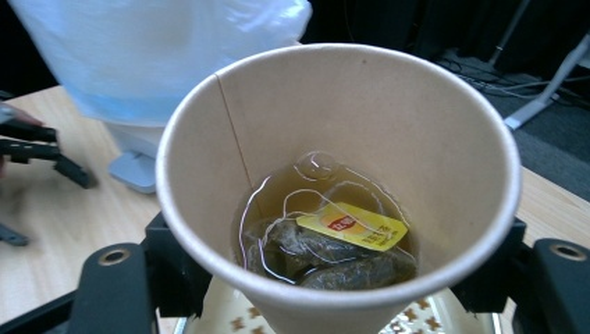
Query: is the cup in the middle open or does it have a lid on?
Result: open, no lid
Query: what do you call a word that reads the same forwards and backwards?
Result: a word that reads the same both ways is called a palindrome.
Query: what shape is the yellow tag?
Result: rectangular
Query: Between the brown paper cup at (334, 187) and pixel (487, 74), what's the distance? Round it. Reply in plain English.
Result: That's roughly 2.19 meters.
Query: So how far away from us is pixel (548, 78) in this picture? Round it. Reply in plain English.
Result: Depth: 1.75 meters.
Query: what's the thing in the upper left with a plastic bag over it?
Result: a small trash bin
